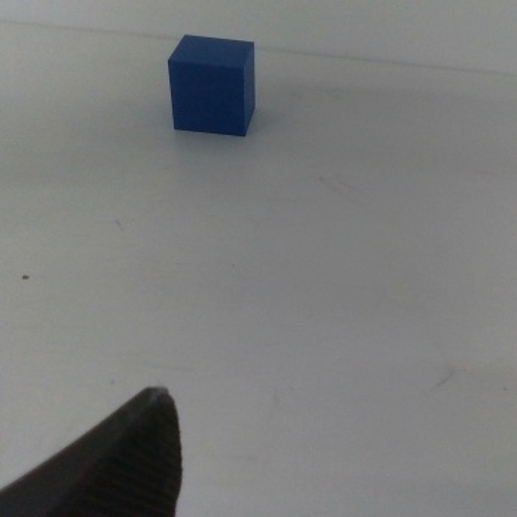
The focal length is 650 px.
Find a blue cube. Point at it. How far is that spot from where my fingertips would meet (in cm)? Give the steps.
Where the fingertips would meet: at (375, 437), depth ≈ 11.9 cm
Blue cube: at (211, 62), depth ≈ 44.2 cm
Forward = object depth − fingertip depth = 44.2 − 11.9 = 32.3 cm
Right of the fingertips ≈ -9.1 cm
Down from the fingertips ≈ -16.7 cm
Total distance = √(forward² + right² + down²) = √(32.3² + (-9.1)² + (-16.7)²) = 37.5 cm
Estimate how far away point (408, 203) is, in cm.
42.8
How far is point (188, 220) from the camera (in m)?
0.389
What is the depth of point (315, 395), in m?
0.293
